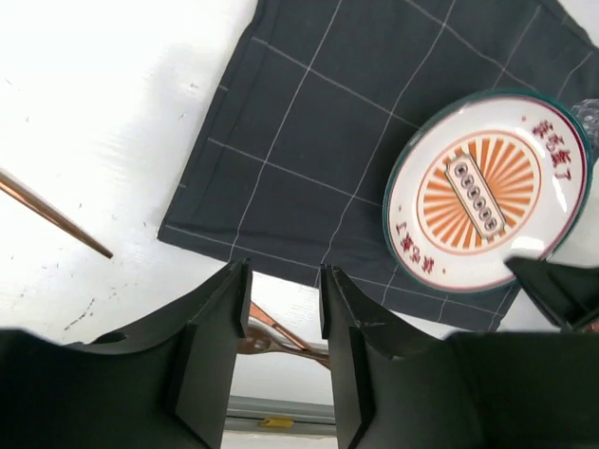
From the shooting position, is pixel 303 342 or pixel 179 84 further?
pixel 303 342

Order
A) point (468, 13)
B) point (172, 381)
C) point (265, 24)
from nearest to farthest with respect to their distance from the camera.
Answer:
point (172, 381)
point (265, 24)
point (468, 13)

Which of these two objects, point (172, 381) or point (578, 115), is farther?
point (578, 115)

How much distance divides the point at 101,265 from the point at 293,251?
17.8cm

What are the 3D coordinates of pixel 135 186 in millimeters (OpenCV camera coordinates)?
(-138, -32, 312)

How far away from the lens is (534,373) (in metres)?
0.031

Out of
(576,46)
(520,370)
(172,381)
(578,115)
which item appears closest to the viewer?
(520,370)

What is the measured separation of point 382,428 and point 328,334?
6.4cm

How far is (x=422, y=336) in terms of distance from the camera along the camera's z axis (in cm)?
7.7

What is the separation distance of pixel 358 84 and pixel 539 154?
0.187m

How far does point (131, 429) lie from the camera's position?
6.0 cm

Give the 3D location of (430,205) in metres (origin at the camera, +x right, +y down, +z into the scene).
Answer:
(0.128, -0.018, 0.364)

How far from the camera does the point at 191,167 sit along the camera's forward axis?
0.319m

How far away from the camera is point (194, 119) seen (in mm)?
309

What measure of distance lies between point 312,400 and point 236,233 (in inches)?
10.24

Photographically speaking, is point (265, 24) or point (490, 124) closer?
point (265, 24)

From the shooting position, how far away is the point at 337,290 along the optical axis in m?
0.111

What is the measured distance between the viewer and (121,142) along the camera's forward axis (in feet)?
0.974

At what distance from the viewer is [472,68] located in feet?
1.212

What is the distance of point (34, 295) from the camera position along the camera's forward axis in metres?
0.316

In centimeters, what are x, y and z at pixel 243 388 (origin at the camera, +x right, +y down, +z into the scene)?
(-6.5, 19.1, 42.9)

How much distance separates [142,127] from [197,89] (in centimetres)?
5.4

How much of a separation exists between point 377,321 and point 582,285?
36.9 cm
